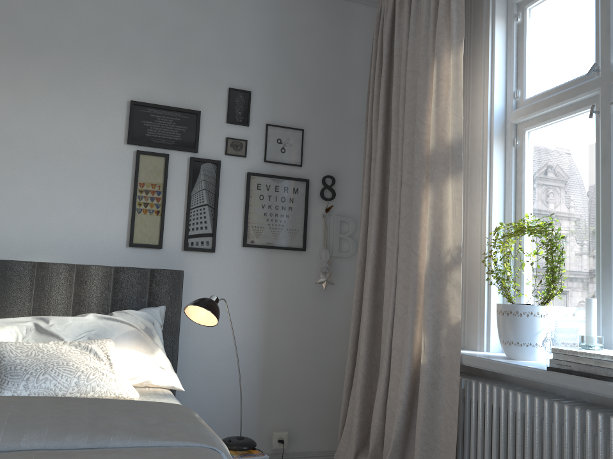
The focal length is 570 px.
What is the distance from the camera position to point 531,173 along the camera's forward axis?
2437 mm

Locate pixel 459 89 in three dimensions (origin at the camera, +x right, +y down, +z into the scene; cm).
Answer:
(64, -59, 239)

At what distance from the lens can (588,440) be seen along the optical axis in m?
1.72

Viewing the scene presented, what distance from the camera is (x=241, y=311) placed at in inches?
121

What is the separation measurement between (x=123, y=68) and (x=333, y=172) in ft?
4.19

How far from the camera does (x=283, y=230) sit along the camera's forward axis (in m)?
3.19

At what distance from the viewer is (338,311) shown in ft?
10.7

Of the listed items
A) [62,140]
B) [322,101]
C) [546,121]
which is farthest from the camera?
[322,101]

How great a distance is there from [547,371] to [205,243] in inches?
71.3

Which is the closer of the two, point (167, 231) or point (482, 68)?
point (482, 68)

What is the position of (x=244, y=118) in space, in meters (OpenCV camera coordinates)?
(-0.35, -0.62, 3.17)

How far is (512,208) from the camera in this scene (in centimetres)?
247

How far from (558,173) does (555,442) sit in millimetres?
1043

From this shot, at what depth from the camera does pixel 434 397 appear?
7.70ft

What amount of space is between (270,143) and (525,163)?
1.39 m

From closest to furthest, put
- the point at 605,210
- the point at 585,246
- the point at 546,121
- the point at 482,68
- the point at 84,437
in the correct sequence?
1. the point at 84,437
2. the point at 605,210
3. the point at 585,246
4. the point at 546,121
5. the point at 482,68

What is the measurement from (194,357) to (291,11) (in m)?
2.05

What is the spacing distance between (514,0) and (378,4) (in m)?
0.88

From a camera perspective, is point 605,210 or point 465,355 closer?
point 605,210

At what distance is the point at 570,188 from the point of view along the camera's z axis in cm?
223

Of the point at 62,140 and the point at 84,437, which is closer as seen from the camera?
the point at 84,437

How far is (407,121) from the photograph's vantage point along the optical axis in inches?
106

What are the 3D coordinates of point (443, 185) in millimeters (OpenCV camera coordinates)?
(588, -191, 2439)
